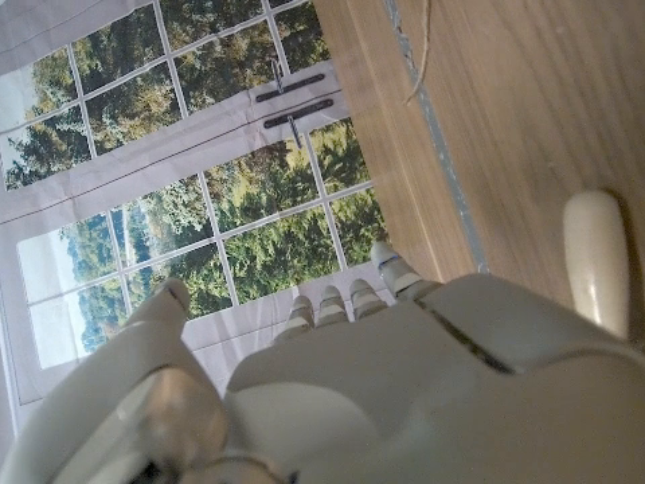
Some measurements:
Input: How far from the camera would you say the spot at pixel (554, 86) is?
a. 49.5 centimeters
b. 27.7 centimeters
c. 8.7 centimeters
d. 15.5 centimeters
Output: d
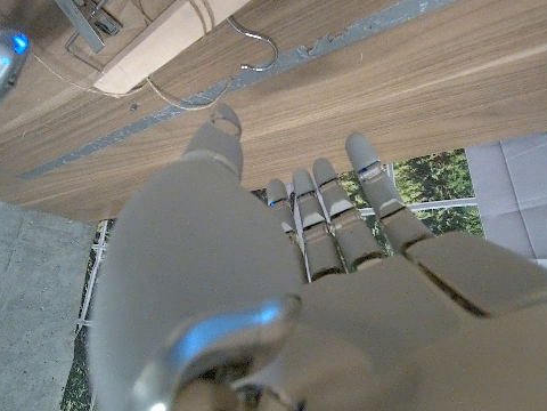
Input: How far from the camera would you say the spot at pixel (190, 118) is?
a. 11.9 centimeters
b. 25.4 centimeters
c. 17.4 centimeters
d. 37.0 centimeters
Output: d
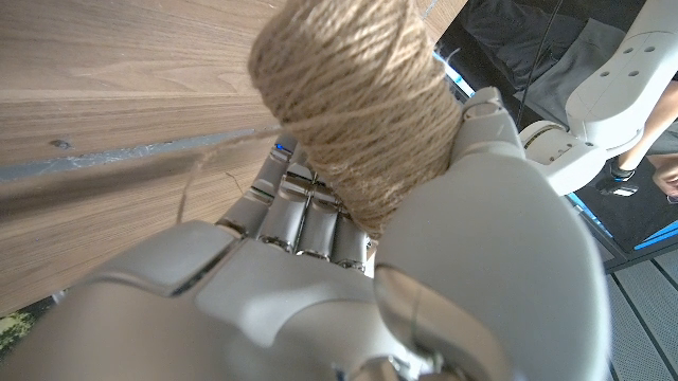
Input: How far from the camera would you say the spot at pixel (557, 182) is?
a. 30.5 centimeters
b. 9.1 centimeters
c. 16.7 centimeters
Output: a
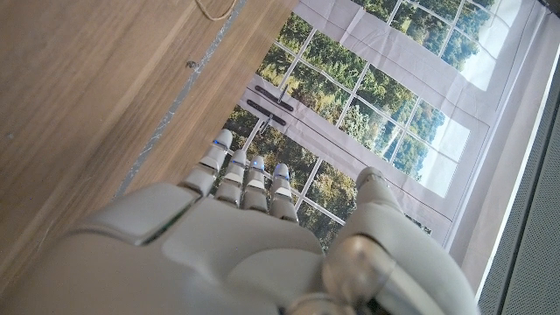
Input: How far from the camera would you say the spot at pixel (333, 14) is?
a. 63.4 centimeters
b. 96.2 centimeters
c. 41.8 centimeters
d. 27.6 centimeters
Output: a
